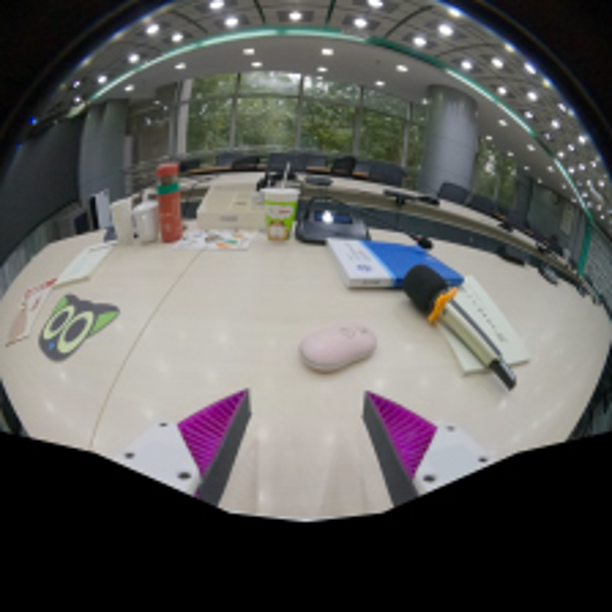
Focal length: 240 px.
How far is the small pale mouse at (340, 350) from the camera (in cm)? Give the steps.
Actual size: about 4.6 cm
Edges: (333, 328), (345, 365)
Apparent size = sqrt((345 - 333)^2 + (365 - 328)^2) = 39 px
Distance from the camera = focal length * actual size / apparent size = 240 * 4.6 / 39 = 28.3 cm
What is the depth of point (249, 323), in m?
0.337
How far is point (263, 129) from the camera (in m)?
3.872
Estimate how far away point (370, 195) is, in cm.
155.1
